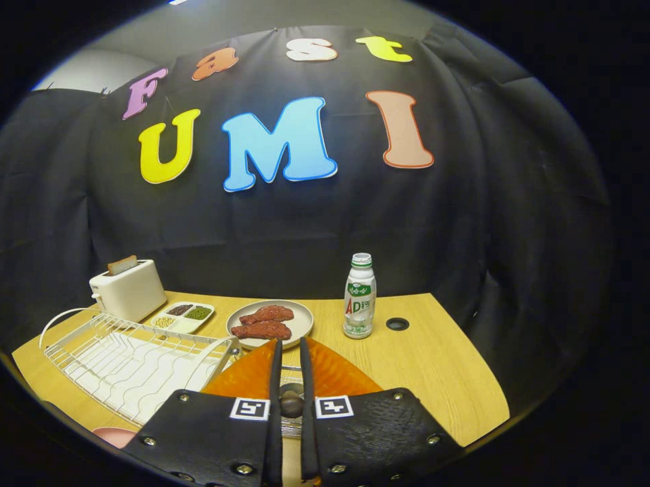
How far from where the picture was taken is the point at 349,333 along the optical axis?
411mm

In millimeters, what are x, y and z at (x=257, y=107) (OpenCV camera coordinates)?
(-181, -476, 524)

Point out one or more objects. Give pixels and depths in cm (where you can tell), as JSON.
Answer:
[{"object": "white toaster", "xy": [128, 289], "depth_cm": 40.1}, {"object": "drink bottle", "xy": [360, 297], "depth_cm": 38.3}, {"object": "wooden table", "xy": [434, 372], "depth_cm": 27.8}, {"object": "spoon", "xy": [292, 404]}, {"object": "white wire dish rack", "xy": [136, 365]}]

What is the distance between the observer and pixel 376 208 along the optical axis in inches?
22.52

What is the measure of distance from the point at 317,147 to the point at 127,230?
803 millimetres

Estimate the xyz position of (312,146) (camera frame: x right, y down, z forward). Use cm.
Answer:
(-2.5, -29.8, 54.1)

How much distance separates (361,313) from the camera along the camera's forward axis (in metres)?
0.39

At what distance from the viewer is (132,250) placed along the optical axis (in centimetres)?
64.4

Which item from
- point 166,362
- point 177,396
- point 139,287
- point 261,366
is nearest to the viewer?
point 177,396

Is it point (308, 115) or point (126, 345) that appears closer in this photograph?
point (126, 345)

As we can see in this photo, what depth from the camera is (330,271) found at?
61.7cm

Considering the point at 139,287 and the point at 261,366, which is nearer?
the point at 261,366

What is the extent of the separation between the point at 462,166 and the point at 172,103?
103.3cm

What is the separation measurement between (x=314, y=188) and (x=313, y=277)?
28.4cm

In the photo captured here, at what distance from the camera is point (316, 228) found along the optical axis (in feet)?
1.95

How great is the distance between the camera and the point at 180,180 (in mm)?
588

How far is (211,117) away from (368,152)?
51.0 centimetres

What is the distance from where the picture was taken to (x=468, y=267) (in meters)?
0.61
